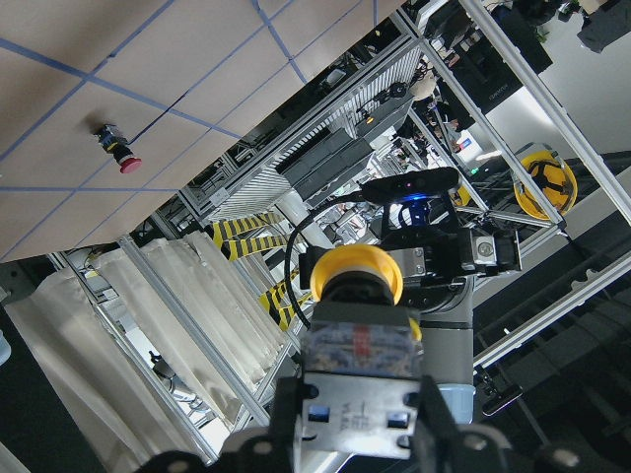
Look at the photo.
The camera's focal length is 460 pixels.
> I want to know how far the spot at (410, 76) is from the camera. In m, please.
2.34 metres
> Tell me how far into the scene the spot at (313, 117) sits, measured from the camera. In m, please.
1.86 metres
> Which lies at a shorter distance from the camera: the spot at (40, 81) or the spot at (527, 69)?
the spot at (40, 81)
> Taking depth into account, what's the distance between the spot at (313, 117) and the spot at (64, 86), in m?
1.34 metres
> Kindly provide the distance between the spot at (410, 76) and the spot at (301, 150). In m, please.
0.76 metres
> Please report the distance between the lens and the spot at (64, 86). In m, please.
0.59 metres
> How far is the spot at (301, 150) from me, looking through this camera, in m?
2.05 metres
